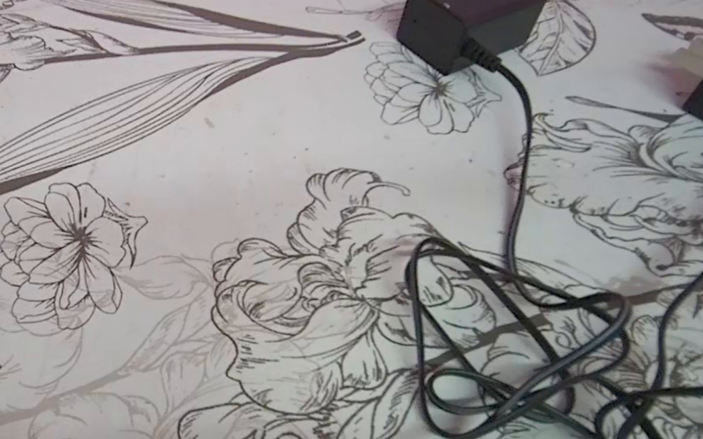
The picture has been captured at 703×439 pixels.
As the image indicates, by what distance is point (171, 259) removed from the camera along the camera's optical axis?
0.684ft

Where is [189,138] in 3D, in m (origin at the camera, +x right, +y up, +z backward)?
(-0.067, 0.032, -0.250)

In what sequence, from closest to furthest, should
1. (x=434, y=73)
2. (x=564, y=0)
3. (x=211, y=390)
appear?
(x=211, y=390)
(x=434, y=73)
(x=564, y=0)

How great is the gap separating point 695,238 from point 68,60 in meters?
0.257

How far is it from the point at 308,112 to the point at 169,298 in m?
0.112

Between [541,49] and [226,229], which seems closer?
[226,229]

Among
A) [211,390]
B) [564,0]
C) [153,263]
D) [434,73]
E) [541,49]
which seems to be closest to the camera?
[211,390]

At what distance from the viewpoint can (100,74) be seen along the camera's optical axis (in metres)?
0.265

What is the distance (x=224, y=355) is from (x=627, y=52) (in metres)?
0.249

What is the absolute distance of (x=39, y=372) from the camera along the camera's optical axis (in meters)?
0.168

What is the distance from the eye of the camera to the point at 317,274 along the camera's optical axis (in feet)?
0.719

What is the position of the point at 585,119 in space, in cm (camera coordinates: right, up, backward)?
(9.0, 3.8, -30.6)

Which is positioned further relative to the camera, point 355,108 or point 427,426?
point 355,108

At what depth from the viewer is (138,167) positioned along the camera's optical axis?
0.765 ft

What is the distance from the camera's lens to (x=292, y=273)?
21.7cm

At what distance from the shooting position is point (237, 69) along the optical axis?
286 mm

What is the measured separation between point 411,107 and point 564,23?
0.352 feet

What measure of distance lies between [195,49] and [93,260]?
0.424 feet

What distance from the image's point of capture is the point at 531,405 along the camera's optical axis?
0.202m

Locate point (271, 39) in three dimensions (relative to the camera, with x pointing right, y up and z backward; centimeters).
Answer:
(-4.0, 8.3, -30.7)

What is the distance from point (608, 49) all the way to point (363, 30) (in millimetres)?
111

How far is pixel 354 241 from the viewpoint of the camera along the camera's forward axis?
23.3cm

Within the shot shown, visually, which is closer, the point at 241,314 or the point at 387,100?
the point at 241,314
